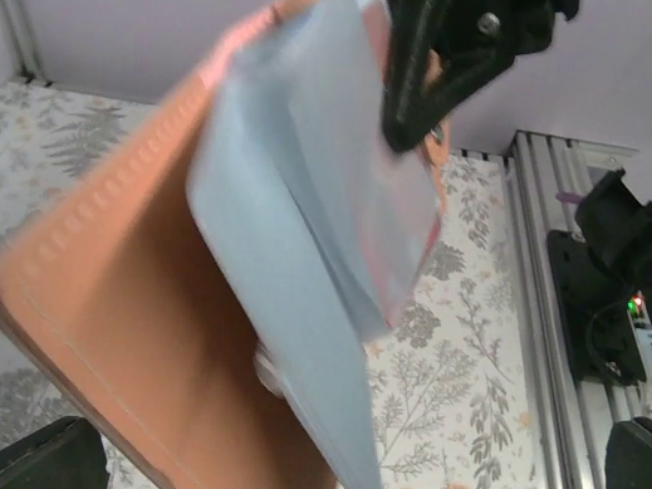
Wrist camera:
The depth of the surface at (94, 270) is 7.4 cm.
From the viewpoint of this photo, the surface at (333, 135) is 12.4 cm away.
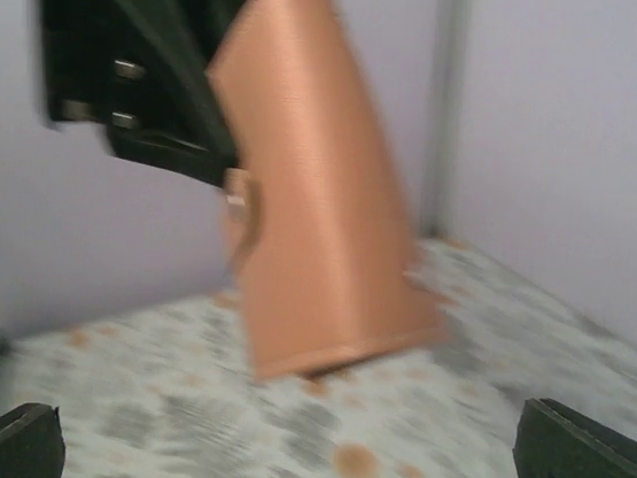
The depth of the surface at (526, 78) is 68.5 cm.
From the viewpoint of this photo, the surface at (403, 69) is 76.8 cm away.
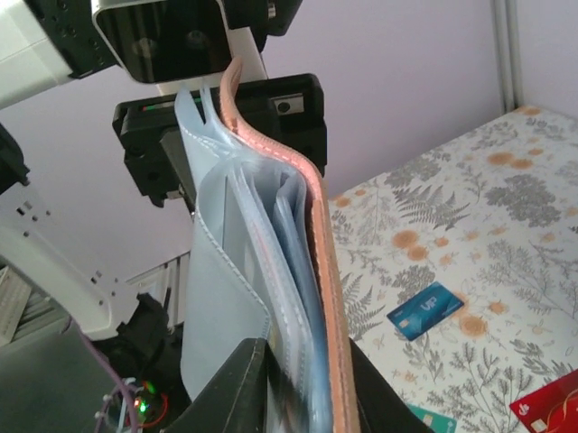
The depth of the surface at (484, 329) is 44.2 cm.
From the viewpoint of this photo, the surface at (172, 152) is 16.3 cm away.
